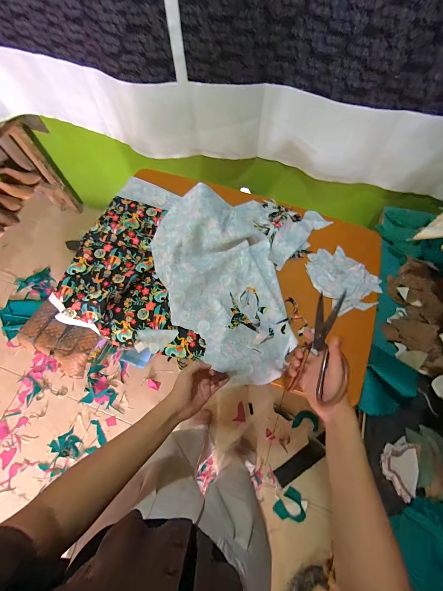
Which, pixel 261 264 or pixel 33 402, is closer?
pixel 261 264

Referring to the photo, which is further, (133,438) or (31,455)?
(31,455)

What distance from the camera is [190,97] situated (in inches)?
28.46

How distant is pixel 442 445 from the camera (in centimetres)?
52.5

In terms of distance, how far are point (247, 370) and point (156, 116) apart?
814mm

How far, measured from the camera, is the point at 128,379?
118.8 centimetres

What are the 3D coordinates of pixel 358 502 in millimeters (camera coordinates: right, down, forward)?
(166, 251, 301)

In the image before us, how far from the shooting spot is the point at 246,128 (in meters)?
0.80

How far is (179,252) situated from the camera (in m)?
0.58

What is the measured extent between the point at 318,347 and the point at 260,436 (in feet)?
2.83

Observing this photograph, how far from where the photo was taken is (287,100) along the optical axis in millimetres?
686

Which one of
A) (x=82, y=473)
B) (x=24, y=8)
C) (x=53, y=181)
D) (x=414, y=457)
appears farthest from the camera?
(x=53, y=181)

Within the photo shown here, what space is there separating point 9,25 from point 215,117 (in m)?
0.64

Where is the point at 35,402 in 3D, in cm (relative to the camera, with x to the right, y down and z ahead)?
(-85.7, 49.1, 114.2)

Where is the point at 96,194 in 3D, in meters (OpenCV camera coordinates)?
(-0.749, -0.610, 1.491)

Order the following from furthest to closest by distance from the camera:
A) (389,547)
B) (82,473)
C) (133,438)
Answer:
(133,438), (82,473), (389,547)

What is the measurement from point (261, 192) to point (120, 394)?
3.620ft

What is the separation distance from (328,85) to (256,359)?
0.69 m

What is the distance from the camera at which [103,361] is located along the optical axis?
1.21m

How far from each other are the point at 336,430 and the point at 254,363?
18.0 centimetres

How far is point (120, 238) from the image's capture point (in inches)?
25.12

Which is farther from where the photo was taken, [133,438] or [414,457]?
[414,457]

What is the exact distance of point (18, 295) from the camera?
1340 mm
